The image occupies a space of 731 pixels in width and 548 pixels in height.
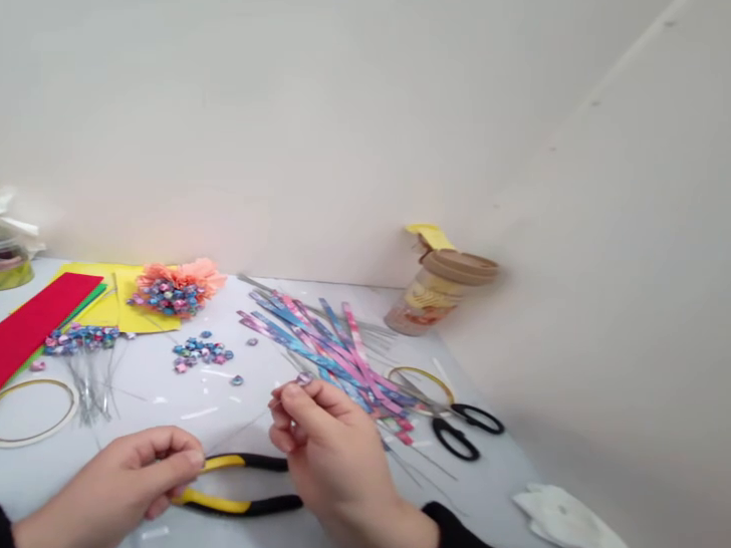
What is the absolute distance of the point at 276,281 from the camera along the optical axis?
0.601m

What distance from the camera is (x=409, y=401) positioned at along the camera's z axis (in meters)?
0.423

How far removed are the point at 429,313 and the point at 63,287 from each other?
555 mm

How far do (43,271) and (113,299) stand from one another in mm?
185

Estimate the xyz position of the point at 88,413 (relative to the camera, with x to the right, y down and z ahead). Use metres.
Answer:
(-0.260, 0.188, 0.232)

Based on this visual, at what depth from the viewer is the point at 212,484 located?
0.242m

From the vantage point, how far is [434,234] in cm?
58.4

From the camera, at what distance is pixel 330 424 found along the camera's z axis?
22.3 centimetres

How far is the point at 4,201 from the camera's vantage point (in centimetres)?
31.2

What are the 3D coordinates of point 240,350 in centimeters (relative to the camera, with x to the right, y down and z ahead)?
(-15.8, 13.8, 39.7)

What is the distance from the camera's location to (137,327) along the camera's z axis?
1.136 feet

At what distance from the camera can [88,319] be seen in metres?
0.320

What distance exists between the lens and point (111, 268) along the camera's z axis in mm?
435

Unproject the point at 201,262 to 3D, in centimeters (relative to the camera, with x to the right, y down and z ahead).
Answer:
(-25.7, -2.8, 47.3)

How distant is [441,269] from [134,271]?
0.476 meters
